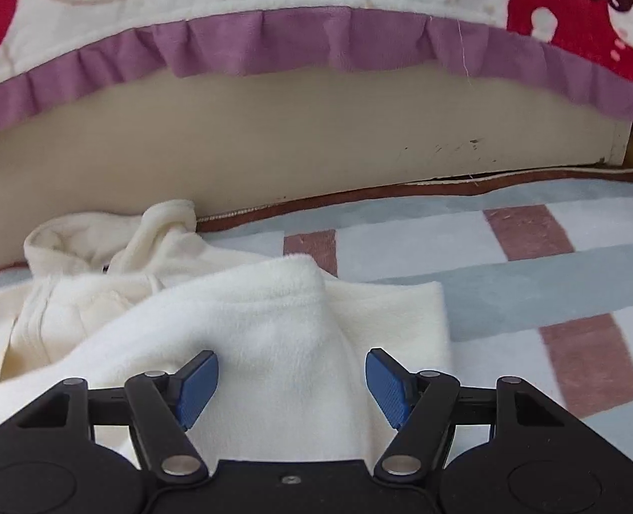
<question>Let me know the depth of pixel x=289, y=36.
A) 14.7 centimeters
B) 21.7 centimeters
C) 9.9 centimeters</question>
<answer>B) 21.7 centimeters</answer>
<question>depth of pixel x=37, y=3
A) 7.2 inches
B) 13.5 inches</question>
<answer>A) 7.2 inches</answer>
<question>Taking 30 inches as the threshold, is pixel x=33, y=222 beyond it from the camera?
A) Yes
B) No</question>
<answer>B) No</answer>
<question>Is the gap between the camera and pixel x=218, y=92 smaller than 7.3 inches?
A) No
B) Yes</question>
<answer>A) No</answer>
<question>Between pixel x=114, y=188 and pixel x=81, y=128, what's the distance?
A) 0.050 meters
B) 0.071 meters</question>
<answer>B) 0.071 meters</answer>
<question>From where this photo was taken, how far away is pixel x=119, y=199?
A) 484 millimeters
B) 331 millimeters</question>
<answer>B) 331 millimeters</answer>
